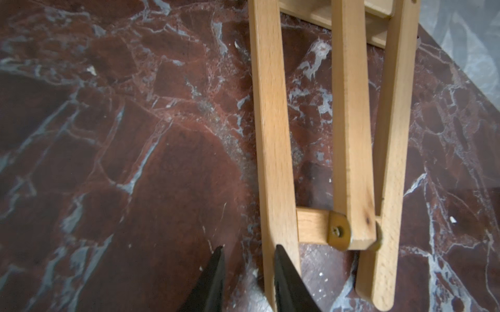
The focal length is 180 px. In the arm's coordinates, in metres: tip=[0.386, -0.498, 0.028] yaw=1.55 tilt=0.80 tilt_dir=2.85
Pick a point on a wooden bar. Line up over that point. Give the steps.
Wooden bar: at (278, 215)
Going straight down, the gripper lands at: (242, 248)
Offset right in the image ≈ 0.016 m
Offset up in the image ≈ 0.018 m
Image right, in the arm's axes = (cos(yaw), sin(yaw)) = (cos(1.55), sin(1.55)) = (0.021, 1.000)
Image up, in the arm's axes = (-sin(yaw), cos(yaw)) = (-1.000, 0.021)
Move = offset right × image right + offset up × image up = 0.016 × (0.021, 1.000) + 0.018 × (-1.000, 0.021) = (-0.018, 0.016) m
Goal = tip + move = (0.386, -0.498) + (-0.018, 0.016) = (0.368, -0.482) m
Length of the move = √((-0.018)² + 0.016²) = 0.024 m
Lined up before moving (within 0.02 m)? 0.024 ≥ 0.02, so no
